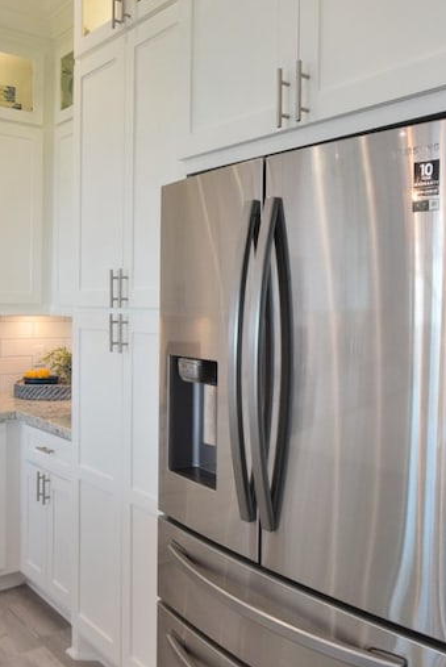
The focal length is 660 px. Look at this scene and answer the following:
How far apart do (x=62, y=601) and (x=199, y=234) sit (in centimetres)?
202

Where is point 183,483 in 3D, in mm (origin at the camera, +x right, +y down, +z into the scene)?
(-102, 382, 1697)

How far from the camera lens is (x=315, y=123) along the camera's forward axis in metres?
1.42

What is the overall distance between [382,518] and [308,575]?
233mm

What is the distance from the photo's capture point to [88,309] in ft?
8.20

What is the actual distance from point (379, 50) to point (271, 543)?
1026mm

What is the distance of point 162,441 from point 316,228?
784 millimetres

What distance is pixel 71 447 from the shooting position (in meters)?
2.70

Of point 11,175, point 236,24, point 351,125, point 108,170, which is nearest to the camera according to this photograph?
point 351,125

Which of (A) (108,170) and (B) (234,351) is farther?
(A) (108,170)

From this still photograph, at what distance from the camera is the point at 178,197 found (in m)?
1.70

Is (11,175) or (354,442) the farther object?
(11,175)

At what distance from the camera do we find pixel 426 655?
3.74 ft

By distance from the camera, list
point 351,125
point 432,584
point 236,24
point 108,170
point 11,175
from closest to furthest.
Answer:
point 432,584 < point 351,125 < point 236,24 < point 108,170 < point 11,175

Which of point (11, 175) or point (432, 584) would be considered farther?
point (11, 175)

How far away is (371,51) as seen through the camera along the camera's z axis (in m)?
1.29

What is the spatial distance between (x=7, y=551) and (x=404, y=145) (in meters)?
2.89

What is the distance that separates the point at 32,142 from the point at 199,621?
278cm

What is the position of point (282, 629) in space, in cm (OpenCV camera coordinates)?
(12, 60, 137)

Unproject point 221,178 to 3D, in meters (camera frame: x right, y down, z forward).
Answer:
(0.00, -0.37, 1.54)

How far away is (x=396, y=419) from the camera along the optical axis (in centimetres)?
117

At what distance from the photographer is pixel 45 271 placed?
143 inches

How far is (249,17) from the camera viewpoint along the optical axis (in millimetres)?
1585
